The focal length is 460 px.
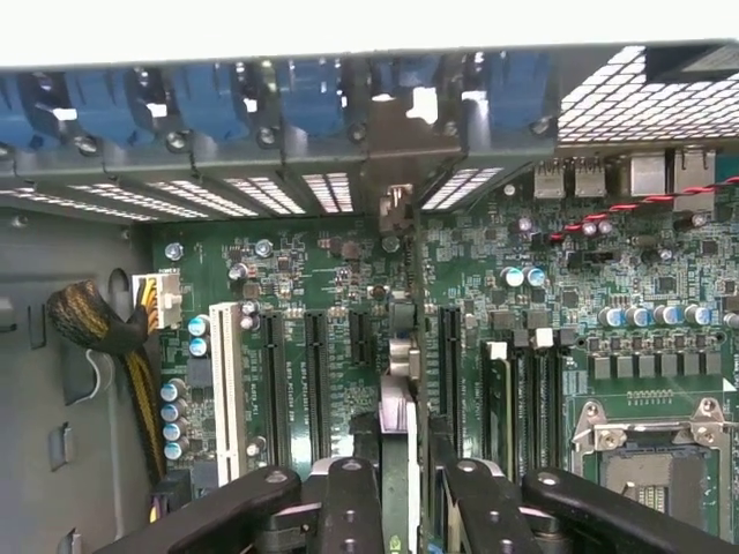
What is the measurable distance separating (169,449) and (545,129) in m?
0.203

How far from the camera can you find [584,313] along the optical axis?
0.213 meters

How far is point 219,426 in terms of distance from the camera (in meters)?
0.200

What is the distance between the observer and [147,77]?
9.3cm

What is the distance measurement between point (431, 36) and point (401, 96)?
0.137ft

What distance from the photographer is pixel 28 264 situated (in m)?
0.142

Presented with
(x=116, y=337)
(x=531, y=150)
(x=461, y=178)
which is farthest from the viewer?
(x=116, y=337)

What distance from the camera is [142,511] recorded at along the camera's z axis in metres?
0.206

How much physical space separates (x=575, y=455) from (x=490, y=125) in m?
0.177

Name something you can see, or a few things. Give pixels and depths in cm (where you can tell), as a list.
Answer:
- gpu [396,397]
- green motherboard [577,267]: 21.1 cm

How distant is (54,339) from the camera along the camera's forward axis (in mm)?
154

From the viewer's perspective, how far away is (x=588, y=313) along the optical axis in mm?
213

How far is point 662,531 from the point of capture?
82mm

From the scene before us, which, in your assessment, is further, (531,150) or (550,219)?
(550,219)

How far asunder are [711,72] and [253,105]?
8.9cm

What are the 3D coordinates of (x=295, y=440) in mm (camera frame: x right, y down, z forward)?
(-34, 74, 213)

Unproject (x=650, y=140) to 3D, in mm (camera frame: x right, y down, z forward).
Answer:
(107, -54, 171)

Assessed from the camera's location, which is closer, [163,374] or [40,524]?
[40,524]
